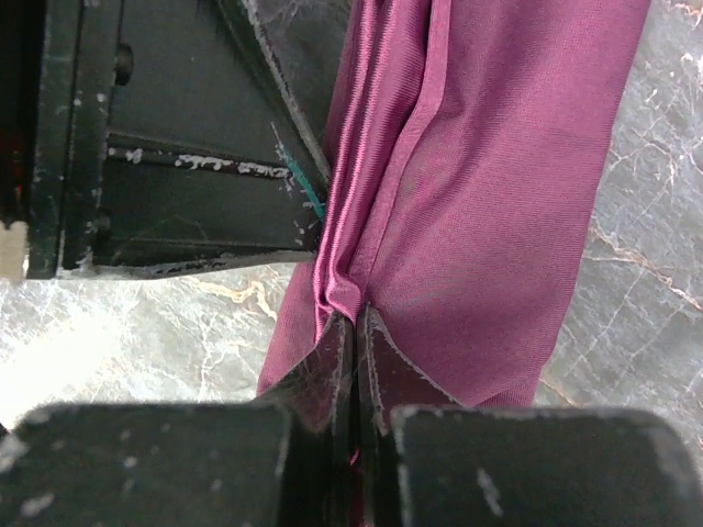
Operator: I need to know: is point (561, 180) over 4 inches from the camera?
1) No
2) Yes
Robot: 2
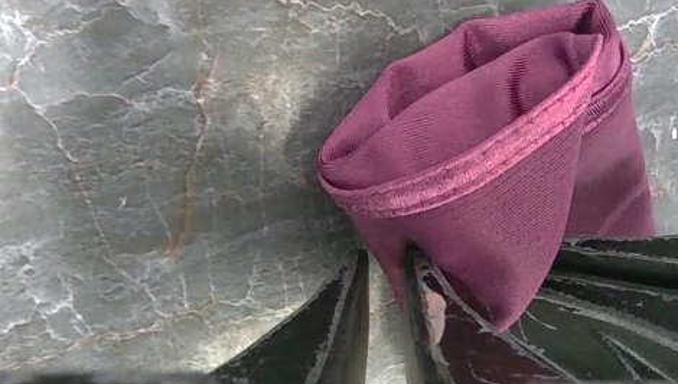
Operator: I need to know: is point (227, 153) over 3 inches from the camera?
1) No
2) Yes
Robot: 2
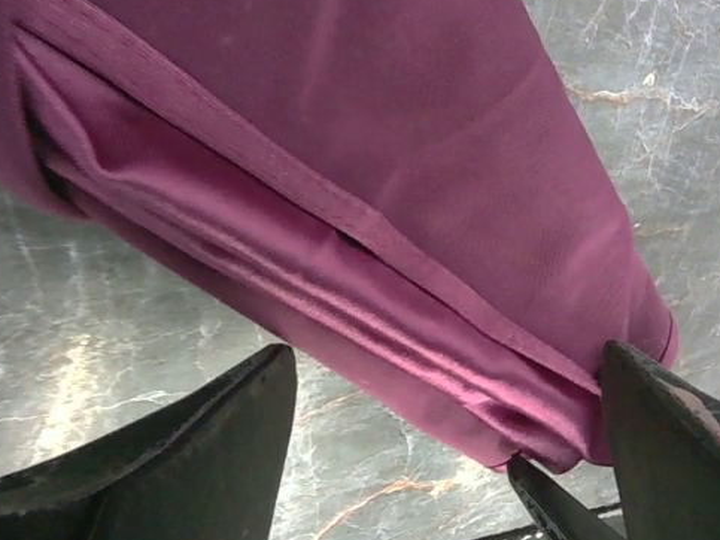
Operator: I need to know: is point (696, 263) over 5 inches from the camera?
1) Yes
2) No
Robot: 1
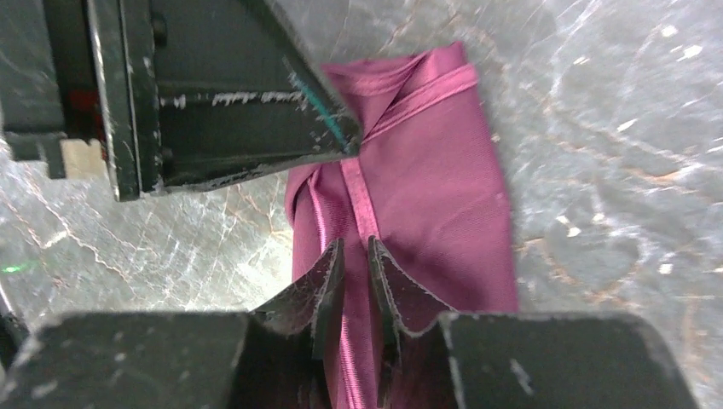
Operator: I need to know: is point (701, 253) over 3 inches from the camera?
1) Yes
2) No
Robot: 1
